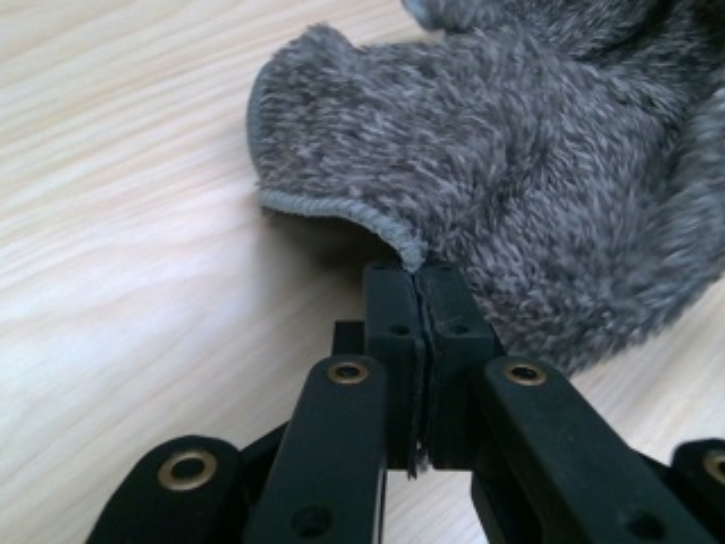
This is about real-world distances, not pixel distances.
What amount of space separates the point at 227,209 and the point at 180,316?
0.040m

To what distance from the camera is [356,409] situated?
0.216 feet

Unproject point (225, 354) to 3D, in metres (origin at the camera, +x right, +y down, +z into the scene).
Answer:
(-0.038, 0.023, 0.136)

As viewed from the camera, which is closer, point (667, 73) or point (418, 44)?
point (418, 44)

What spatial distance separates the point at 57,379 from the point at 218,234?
5.9 cm

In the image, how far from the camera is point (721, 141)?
0.575 feet

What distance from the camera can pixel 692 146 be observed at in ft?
0.576

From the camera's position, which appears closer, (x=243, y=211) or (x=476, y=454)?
(x=476, y=454)

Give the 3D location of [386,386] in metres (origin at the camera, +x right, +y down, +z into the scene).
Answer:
(0.003, 0.016, 0.071)

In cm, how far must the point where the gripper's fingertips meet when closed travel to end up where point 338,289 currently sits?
4.6

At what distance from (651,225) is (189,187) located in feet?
0.498

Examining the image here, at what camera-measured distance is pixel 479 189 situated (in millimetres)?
138

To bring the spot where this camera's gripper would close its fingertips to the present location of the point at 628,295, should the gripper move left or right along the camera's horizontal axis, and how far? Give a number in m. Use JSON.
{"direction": "right", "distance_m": 0.063}

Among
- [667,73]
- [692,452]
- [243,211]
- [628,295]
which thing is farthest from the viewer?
[667,73]

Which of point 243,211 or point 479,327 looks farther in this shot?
point 243,211

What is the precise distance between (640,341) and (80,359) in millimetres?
152

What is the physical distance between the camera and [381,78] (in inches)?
6.31

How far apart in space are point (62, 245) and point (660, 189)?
0.638 ft

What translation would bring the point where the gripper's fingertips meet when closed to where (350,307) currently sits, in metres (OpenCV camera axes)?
(-0.015, 0.004, 0.040)

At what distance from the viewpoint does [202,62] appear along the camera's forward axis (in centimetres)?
19.0

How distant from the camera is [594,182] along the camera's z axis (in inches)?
6.43

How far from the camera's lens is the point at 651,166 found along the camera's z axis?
0.175 meters

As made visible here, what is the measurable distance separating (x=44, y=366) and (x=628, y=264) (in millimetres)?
165

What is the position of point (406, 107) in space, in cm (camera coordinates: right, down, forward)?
(1.4, -5.1, 15.2)

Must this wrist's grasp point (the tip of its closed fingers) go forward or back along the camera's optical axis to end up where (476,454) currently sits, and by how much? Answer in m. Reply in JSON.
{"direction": "back", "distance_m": 0.034}

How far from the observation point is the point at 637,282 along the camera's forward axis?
0.138 metres

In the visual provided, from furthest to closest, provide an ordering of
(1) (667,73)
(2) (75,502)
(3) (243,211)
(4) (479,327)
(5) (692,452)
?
(1) (667,73) → (3) (243,211) → (2) (75,502) → (4) (479,327) → (5) (692,452)
